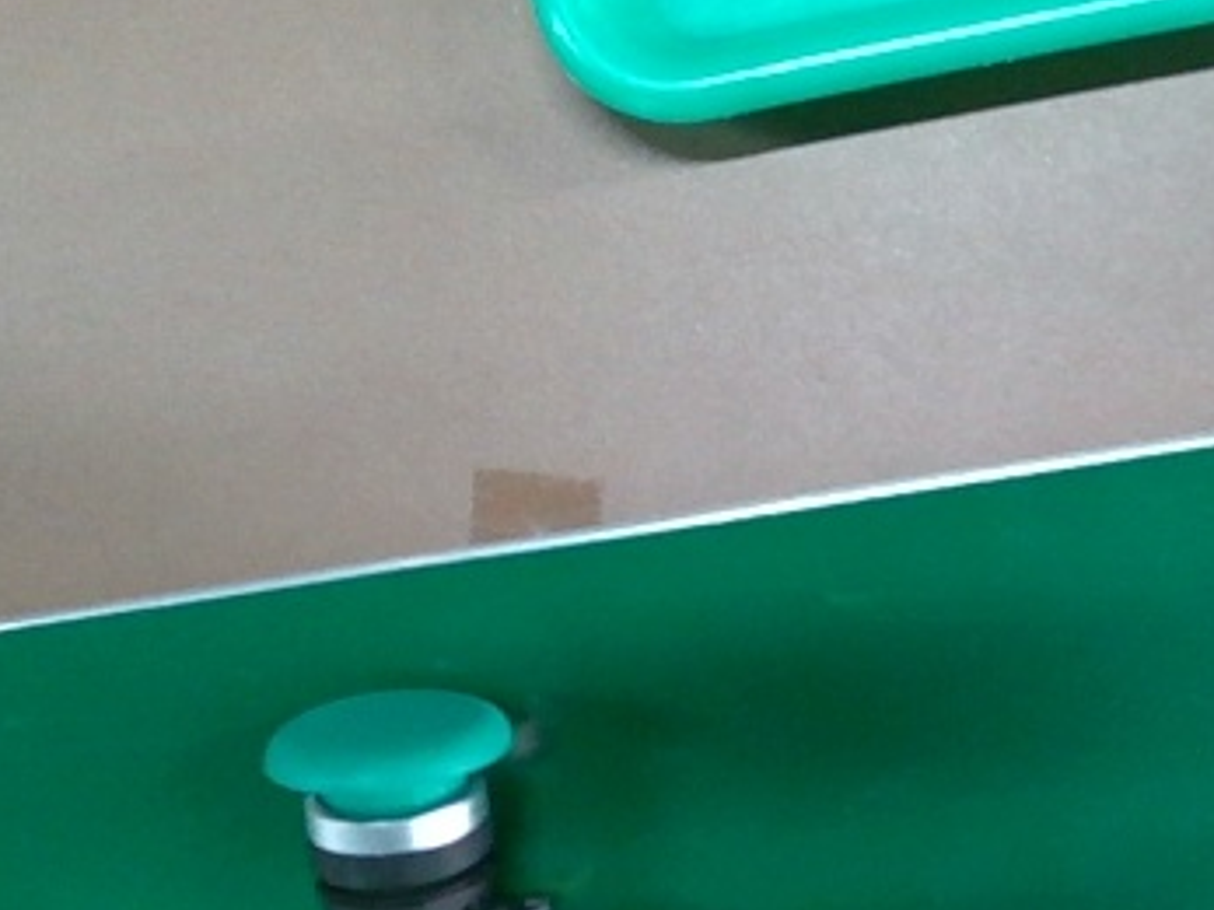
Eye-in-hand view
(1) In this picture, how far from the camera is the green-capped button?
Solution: 217mm
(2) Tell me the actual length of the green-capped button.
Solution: 39mm
